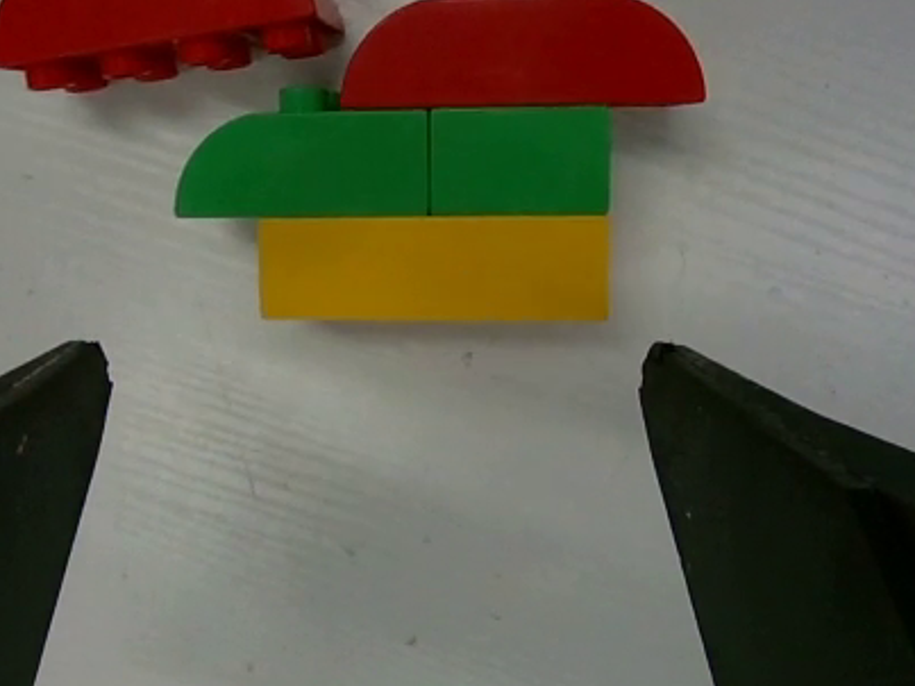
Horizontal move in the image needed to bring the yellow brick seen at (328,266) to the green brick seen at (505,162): right.
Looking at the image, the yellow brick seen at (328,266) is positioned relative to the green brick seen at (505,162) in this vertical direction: down.
